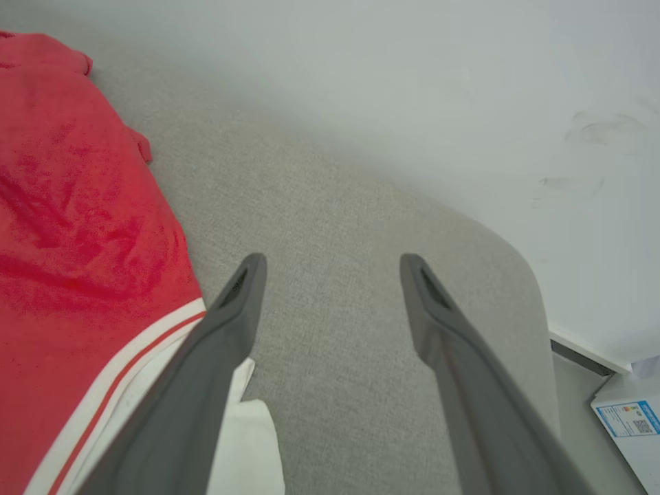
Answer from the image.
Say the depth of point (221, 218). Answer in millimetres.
279 millimeters
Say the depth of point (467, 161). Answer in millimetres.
529 millimeters
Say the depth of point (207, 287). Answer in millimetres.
244 millimeters
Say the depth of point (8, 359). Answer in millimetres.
183 millimeters
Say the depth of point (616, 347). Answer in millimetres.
731 millimeters
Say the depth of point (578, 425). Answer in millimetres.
725 millimeters
